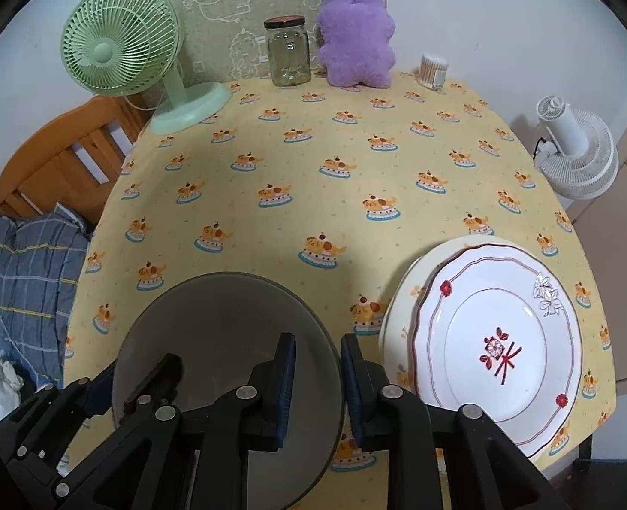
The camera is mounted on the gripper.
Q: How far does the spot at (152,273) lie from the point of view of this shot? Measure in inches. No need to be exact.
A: 10 in
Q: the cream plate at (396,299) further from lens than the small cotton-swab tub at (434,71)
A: No
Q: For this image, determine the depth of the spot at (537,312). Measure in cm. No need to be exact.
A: 17 cm
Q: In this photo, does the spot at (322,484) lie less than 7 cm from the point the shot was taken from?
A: No
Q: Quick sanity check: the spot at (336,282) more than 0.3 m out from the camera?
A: No
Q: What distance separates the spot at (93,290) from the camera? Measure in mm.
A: 241 mm
